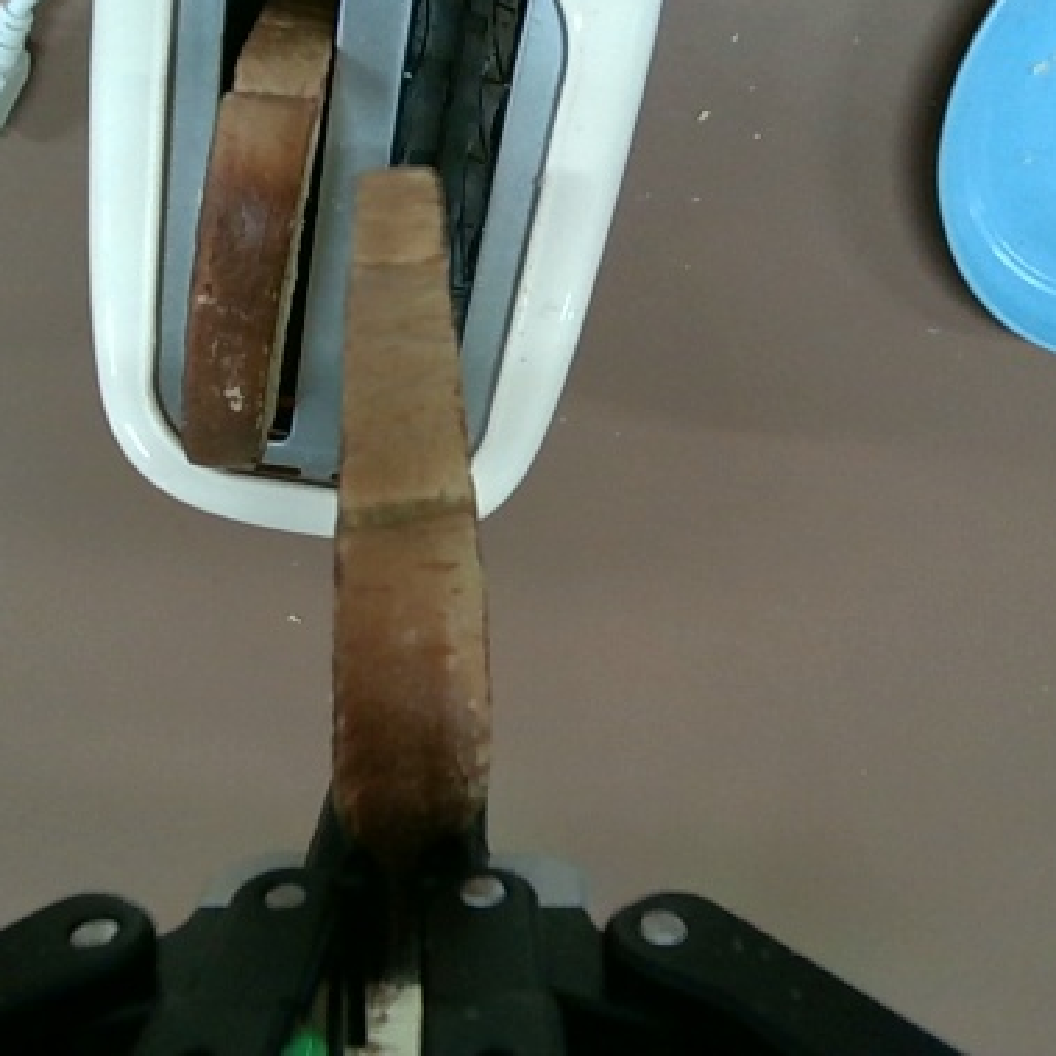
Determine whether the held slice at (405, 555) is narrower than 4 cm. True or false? true
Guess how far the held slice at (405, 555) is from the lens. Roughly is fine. 12 cm
